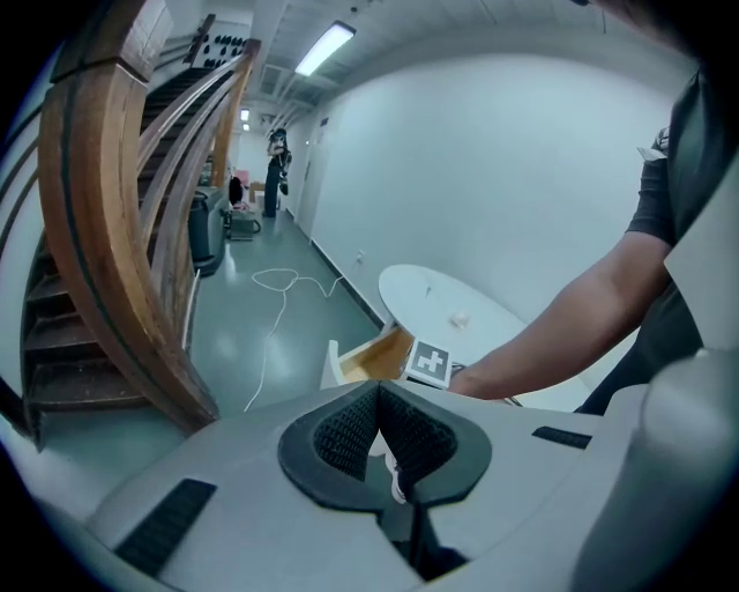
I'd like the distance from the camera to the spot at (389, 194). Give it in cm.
120.8 cm

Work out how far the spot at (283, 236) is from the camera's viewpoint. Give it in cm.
239.1 cm

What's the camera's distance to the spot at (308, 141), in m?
2.407 m

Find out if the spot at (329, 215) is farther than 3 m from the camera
no

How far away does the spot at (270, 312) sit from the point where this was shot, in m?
1.209 m

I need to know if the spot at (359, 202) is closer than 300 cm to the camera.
yes

